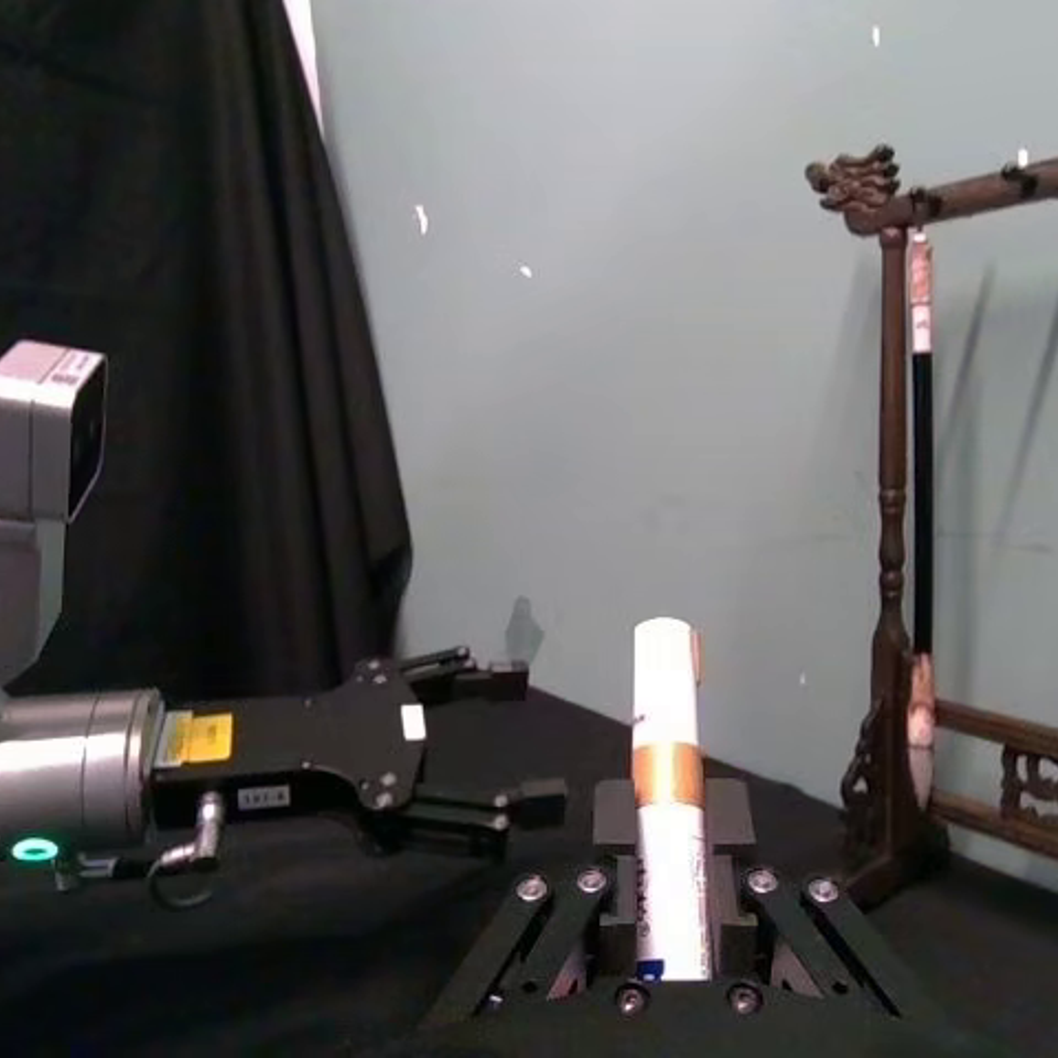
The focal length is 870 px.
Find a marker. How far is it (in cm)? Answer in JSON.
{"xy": [666, 761], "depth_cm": 16.0}
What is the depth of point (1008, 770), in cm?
38.1
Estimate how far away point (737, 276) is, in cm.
55.5
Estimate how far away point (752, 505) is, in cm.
56.8
